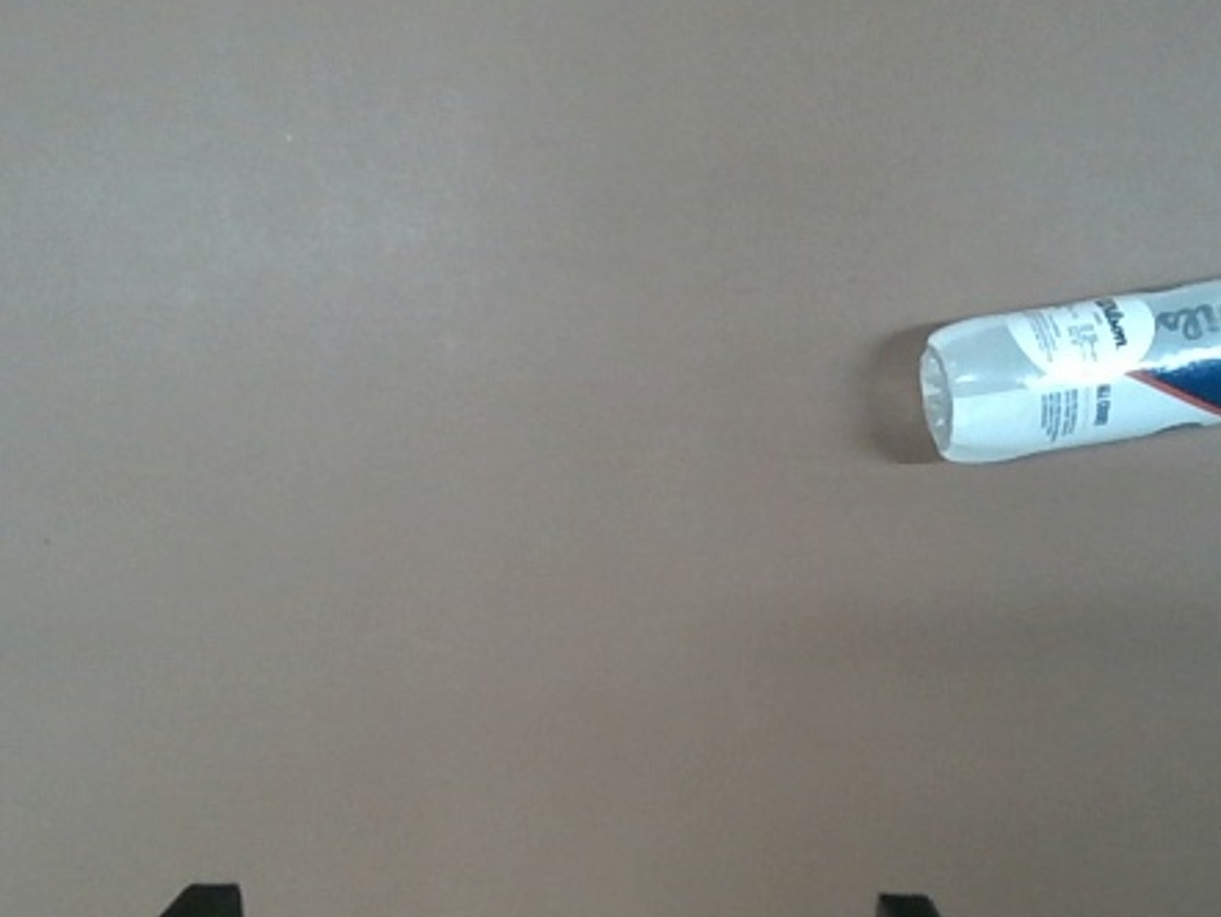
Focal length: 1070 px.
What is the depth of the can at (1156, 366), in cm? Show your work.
Real size ≈ 7.0 cm
Opposite edges: (1144, 290), (1167, 426)
Size in the image = √((1167 − 1144)² + (426 − 290)²) = 138 px
Depth = focal length × real size ÷ size in the image = 1070 × 7.0 ÷ 138 = 54.3 cm
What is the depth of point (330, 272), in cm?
58.8
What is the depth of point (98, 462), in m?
0.612
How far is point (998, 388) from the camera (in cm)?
52.7
